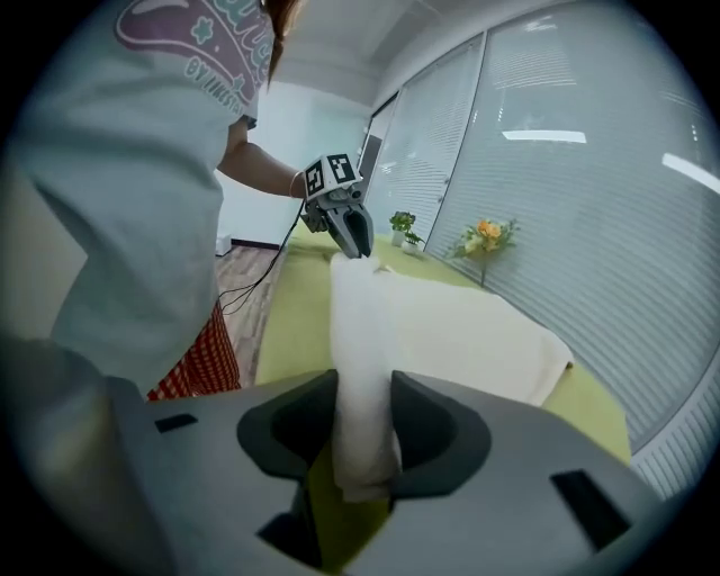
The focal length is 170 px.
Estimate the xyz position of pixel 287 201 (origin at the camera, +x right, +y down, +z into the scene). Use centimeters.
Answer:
(-108.5, -122.0, 217.2)

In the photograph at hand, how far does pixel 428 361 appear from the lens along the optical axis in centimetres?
14.1

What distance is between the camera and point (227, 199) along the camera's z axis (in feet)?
6.199

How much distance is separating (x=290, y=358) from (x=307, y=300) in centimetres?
8.1

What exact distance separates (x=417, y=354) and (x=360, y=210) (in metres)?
0.284

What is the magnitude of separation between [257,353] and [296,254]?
0.921 metres

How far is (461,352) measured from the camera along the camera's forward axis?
15.6 centimetres

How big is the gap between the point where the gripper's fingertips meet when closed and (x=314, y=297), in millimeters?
112

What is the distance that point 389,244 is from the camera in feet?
2.302

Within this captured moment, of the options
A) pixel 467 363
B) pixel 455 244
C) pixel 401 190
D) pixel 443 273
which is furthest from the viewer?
pixel 401 190

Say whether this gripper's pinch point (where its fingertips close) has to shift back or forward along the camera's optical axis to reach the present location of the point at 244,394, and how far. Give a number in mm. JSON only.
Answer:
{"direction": "back", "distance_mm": 47}

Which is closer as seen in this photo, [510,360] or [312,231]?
[510,360]

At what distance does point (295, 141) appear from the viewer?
5.890 feet

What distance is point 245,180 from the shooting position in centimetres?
29.5

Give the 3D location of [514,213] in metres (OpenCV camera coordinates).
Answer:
(0.502, -0.244, 0.424)

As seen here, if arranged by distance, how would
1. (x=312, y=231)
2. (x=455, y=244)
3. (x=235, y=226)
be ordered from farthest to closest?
(x=235, y=226), (x=455, y=244), (x=312, y=231)

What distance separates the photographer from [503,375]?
141 mm

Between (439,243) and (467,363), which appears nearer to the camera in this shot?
(467,363)

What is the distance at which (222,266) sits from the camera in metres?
1.644

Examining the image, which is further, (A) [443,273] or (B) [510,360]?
(A) [443,273]

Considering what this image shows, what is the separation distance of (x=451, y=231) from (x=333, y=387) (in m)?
0.771

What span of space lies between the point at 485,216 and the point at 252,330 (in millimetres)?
1453

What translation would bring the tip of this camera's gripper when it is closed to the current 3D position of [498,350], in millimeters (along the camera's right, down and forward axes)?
(177, 27, 65)

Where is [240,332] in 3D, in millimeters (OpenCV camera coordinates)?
(-840, 313, 993)

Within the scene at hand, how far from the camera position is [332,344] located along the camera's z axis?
0.462 ft

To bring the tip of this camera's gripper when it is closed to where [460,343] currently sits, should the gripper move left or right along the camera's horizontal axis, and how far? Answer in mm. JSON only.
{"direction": "right", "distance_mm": 116}

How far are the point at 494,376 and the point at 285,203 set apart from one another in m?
2.715
